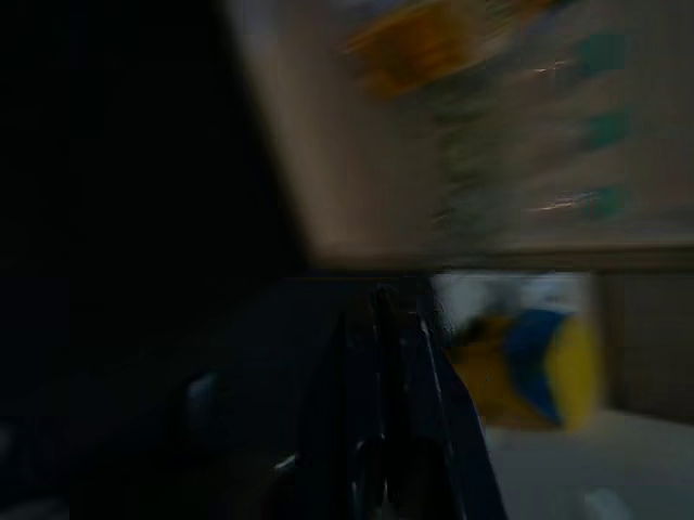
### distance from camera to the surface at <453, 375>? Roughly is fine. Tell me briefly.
Estimated at 3 in.

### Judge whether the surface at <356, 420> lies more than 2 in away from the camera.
Yes.

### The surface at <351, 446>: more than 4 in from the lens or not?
No.

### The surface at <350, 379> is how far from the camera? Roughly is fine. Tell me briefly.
Approximately 3 in.

